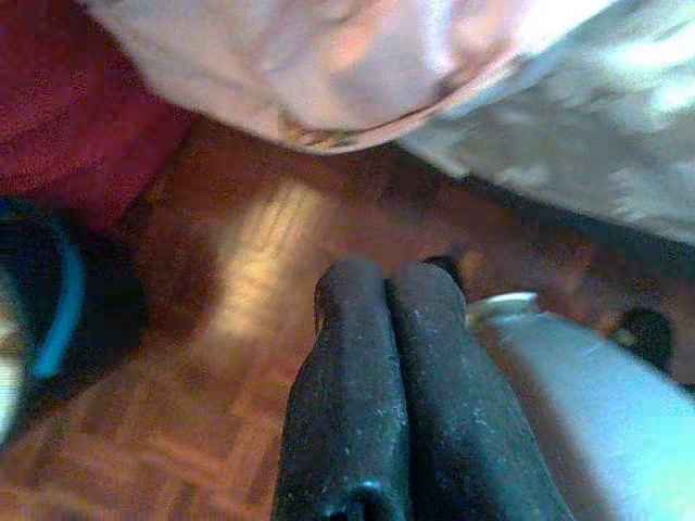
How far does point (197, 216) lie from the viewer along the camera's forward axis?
66.5 cm

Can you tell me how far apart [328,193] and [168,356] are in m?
0.358

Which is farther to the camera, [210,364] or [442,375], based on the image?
[210,364]

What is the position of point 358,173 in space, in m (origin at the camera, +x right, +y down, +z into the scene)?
(0.010, -0.131, 0.650)

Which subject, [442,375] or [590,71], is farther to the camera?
[590,71]

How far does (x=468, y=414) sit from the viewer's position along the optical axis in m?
0.056

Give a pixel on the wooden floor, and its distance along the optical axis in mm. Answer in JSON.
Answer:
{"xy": [217, 325], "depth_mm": 676}

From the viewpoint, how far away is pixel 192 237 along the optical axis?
66.8 cm

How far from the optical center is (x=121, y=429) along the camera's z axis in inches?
27.35

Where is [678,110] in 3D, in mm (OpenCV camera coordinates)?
(185, -86, 244)

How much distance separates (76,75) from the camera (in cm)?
39.0

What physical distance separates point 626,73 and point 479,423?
26.0cm

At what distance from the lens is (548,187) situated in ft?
1.233

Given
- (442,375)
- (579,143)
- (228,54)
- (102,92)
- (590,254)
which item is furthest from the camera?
(590,254)

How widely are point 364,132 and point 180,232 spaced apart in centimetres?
43.8

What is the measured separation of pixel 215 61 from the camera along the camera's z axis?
14.27 inches

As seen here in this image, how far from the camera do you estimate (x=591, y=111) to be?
0.876 feet

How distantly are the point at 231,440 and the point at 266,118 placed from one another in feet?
1.682
